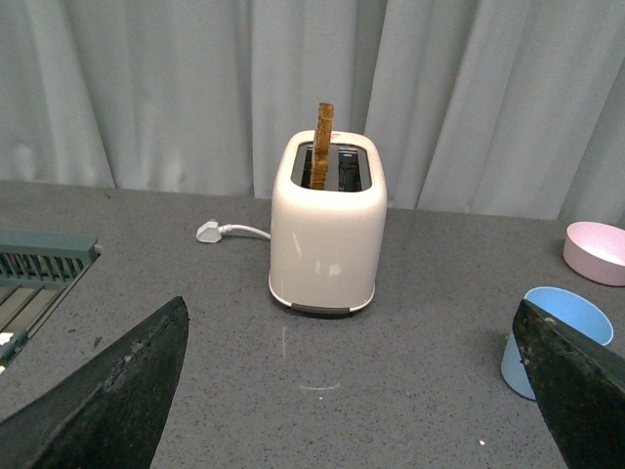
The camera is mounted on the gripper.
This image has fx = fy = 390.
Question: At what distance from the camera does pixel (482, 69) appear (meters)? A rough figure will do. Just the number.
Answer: 0.58

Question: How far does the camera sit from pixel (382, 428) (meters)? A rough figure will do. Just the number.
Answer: 0.37

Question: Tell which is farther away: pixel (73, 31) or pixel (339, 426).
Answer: pixel (73, 31)

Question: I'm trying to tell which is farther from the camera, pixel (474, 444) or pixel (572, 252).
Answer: pixel (572, 252)

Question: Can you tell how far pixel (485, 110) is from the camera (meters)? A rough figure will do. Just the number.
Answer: 0.61

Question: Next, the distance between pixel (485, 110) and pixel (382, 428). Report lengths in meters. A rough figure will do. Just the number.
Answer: 0.50

